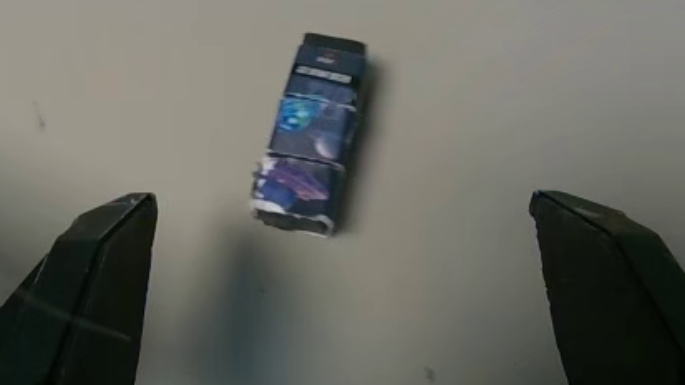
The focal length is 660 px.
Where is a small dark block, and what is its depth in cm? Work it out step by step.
Pixel: (312, 130)
Edge pixels: (292, 229), (334, 36)
Apparent span = √((334 - 292)² + (229 - 36)²) = 198 px
Physical span ≈ 4.5 cm
Depth = focal length · physical span / apparent span = 660 · 4.5 / 198 = 15.0 cm
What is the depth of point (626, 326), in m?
0.090
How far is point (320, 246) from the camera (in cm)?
14.9
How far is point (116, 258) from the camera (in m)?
0.101
